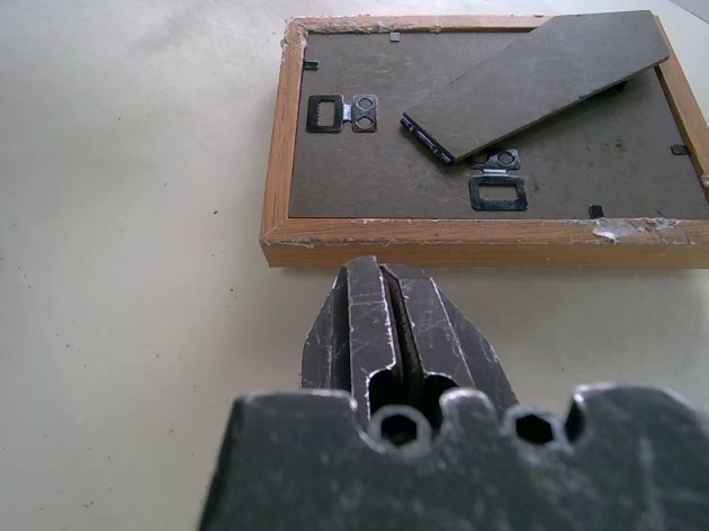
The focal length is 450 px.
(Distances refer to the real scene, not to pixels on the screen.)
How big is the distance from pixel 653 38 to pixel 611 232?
4.57 inches

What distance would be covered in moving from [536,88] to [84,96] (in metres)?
0.22

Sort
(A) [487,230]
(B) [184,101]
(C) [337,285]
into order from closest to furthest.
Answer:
(C) [337,285] → (A) [487,230] → (B) [184,101]

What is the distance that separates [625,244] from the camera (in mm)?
152

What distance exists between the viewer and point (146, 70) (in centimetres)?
23.2

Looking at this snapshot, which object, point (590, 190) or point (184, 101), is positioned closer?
point (590, 190)

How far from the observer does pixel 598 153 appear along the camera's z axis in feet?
0.54

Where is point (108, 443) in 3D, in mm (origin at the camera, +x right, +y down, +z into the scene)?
(-82, 60, 146)

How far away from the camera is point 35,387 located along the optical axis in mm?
154

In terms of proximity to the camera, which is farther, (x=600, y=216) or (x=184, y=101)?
(x=184, y=101)

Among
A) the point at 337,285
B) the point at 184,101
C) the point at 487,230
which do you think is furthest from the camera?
the point at 184,101

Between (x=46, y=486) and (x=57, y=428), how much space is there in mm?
18

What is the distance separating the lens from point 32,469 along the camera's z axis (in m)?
0.14

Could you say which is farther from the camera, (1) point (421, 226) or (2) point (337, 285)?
(1) point (421, 226)

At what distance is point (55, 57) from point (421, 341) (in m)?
0.27

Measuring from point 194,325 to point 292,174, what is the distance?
68mm

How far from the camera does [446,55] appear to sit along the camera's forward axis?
199mm

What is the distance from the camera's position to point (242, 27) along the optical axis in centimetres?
24.7

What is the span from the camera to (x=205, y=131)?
8.38 inches

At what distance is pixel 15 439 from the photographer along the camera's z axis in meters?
0.15

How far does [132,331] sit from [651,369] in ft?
0.63

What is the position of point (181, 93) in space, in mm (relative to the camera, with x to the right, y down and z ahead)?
(-88, -88, 224)

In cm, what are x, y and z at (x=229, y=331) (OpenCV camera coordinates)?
(-4.7, 2.5, 16.6)
